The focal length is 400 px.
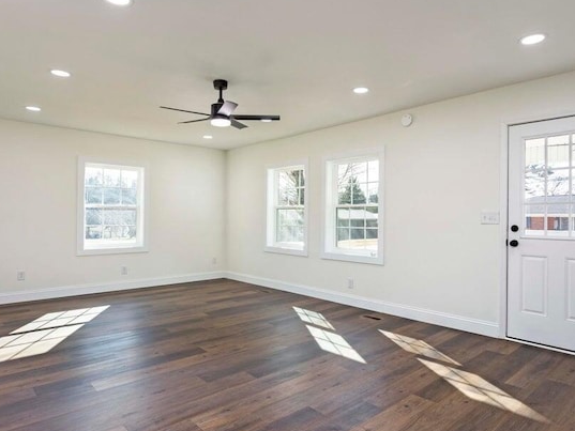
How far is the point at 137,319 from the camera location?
484 cm

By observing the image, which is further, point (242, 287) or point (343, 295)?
point (242, 287)

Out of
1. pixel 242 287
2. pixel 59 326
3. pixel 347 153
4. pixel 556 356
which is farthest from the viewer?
pixel 242 287

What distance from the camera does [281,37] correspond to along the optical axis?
301 cm

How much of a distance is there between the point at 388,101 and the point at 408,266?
199 cm

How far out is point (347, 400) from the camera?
2693 mm

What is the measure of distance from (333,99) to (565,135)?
2322 millimetres

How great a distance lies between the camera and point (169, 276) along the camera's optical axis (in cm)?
728

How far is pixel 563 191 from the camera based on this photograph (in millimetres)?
3570

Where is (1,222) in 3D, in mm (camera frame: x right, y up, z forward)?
(-3909, -102, 5719)

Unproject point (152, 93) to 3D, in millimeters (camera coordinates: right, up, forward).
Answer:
(-1444, 1312, 4395)

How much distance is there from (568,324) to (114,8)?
444 cm

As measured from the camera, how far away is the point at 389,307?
198 inches

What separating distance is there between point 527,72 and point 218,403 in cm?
377

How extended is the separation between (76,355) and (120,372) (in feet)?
2.14

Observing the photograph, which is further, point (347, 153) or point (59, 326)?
point (347, 153)

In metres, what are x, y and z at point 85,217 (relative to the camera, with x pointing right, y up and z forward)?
(-3.15, -0.03, 6.44)

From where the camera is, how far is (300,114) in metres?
5.19

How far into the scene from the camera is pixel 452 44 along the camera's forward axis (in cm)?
304

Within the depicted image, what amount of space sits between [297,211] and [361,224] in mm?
1381

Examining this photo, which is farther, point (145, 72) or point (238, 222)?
point (238, 222)

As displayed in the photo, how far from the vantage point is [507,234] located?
13.0 feet

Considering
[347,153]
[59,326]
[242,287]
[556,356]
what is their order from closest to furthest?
[556,356]
[59,326]
[347,153]
[242,287]
